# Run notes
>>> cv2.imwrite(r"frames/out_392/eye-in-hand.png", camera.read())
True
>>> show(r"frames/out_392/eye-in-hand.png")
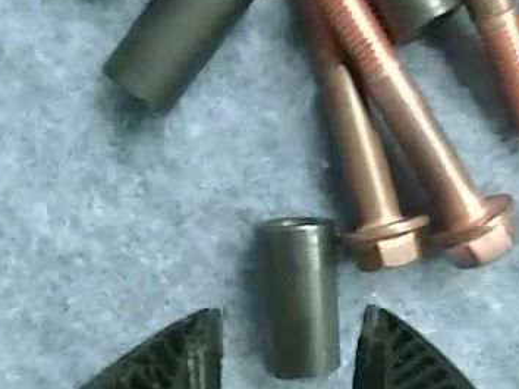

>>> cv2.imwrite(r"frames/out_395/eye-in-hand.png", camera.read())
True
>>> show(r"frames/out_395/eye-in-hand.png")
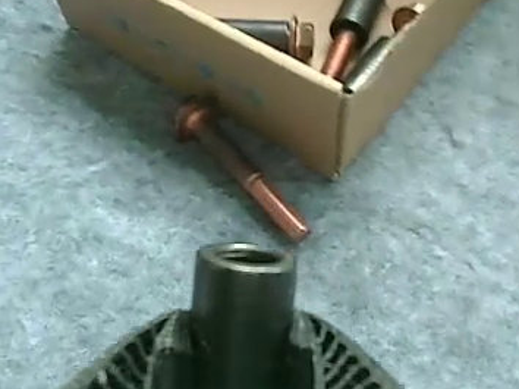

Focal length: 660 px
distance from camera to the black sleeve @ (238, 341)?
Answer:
About 112 millimetres from the camera.
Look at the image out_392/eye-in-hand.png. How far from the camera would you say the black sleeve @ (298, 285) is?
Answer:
Roughly 141 millimetres.
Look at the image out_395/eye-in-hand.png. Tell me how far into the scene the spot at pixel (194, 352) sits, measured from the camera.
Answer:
Around 116 millimetres.
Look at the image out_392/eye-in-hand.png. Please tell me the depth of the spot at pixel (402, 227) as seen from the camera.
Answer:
I'd say 136 millimetres.
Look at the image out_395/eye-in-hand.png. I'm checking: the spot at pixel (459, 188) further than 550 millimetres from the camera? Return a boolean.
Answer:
False
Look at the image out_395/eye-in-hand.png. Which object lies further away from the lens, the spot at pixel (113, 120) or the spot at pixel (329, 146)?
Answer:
The spot at pixel (113, 120) is farther.
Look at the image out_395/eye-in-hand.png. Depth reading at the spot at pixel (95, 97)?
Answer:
Around 288 millimetres.
